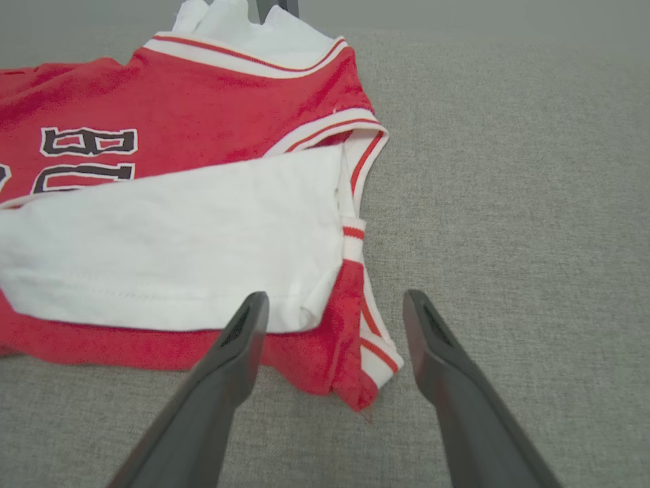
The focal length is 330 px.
How far from the camera would you say the red garment seen at <168, 115> is (cm)?
Answer: Around 20cm.
which of the spot at pixel <625, 234> and the spot at pixel <481, 51> does the camera see from farther away
Answer: The spot at pixel <481, 51>.
Estimate how far from the lens the spot at pixel <137, 104> is. [cm]
Answer: Around 21cm.
What's the range from the camera to the spot at pixel <474, 127> (cm)?
Answer: Around 21cm.
dist the red garment seen at <168, 115> to the spot at pixel <512, 296> (cm)?
Answer: Around 22cm.
